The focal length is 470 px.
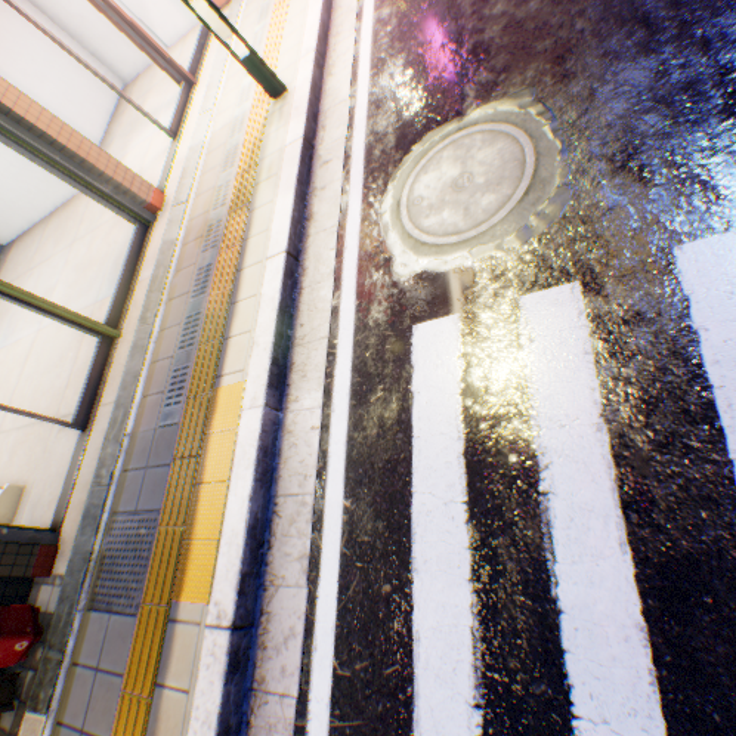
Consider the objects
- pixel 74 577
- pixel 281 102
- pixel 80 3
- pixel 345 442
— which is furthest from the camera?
pixel 80 3

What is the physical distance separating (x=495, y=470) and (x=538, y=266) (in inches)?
48.5

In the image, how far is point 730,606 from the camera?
1.85 m

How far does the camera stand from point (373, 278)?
3.56m

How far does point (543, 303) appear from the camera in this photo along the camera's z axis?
271 centimetres

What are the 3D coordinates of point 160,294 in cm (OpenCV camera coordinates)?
(-218, -78, 493)

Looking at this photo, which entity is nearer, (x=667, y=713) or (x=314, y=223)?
(x=667, y=713)

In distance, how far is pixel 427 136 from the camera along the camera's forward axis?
3.79 meters

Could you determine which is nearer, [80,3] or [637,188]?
[637,188]

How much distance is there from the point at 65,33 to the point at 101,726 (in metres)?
10.3

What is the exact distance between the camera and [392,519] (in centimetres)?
278

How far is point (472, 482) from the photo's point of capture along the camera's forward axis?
259 cm

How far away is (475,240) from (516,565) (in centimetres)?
198

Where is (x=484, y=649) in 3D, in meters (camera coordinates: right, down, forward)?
(0.54, 1.30, 2.28)

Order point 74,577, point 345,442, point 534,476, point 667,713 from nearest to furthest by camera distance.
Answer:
point 667,713
point 534,476
point 345,442
point 74,577

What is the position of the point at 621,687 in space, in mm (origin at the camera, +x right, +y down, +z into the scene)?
(1008, 1266, 1957)

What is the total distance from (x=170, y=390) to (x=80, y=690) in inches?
86.7

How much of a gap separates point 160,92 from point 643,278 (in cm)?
828

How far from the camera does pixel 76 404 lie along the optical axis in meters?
5.13

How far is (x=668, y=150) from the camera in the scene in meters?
2.60

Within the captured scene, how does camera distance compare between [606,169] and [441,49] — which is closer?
[606,169]

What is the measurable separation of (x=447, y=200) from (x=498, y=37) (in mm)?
1586

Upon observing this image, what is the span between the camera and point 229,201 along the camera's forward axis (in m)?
4.85
